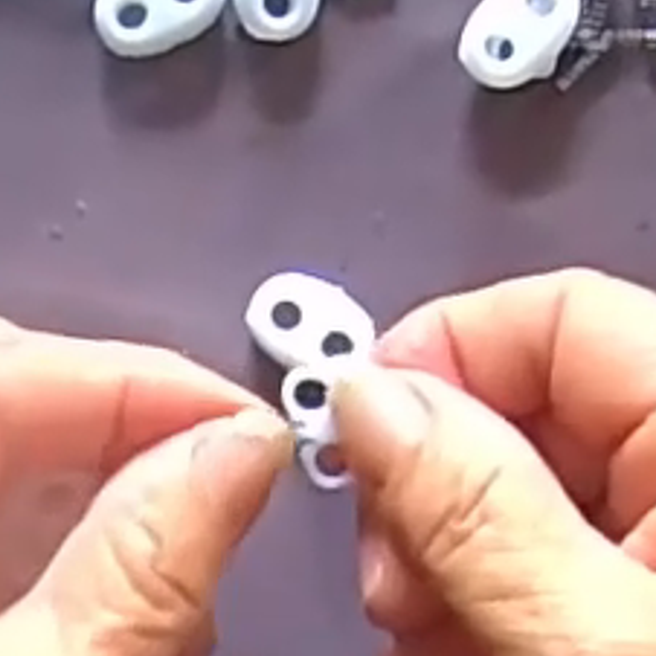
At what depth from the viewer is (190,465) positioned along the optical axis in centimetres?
22.7

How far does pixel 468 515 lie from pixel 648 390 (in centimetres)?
3.0

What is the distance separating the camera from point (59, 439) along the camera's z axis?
0.224 meters

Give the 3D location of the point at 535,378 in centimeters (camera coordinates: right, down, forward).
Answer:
(3.0, 0.7, 23.0)

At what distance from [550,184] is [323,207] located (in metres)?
0.040

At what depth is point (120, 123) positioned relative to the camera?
281 mm

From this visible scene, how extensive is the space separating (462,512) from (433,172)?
8.4cm

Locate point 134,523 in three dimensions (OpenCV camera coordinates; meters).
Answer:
(-0.026, 0.026, 0.222)

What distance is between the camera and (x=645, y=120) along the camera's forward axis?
27.9cm

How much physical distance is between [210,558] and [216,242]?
0.072m

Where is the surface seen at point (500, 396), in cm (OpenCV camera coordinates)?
(2.5, 1.0, 23.2)

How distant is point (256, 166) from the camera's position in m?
0.280

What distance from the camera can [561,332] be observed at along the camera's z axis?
228 mm

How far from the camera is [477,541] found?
0.212 meters

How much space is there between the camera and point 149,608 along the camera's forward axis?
21.9 cm

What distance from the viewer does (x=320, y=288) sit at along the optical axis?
0.914 ft

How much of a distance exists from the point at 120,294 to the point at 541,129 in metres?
0.079

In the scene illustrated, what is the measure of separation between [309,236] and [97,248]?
37mm
